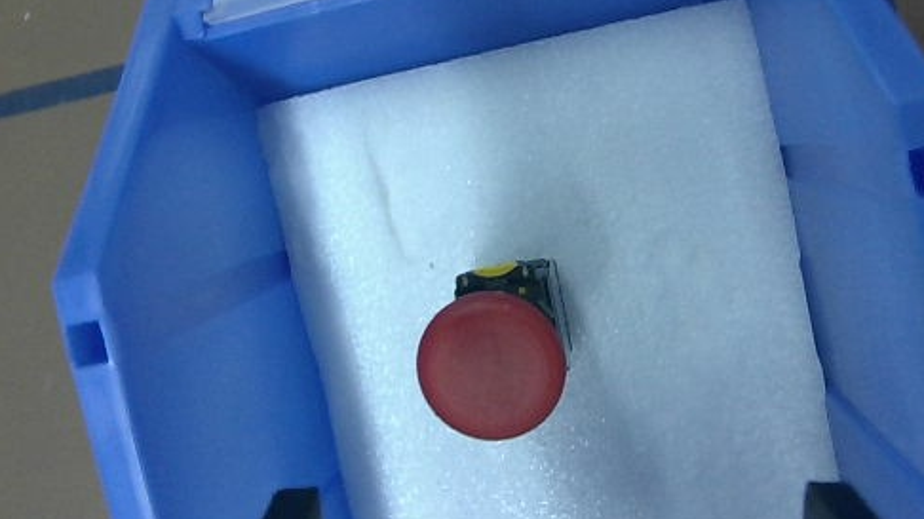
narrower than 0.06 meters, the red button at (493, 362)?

yes

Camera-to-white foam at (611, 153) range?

0.291 meters

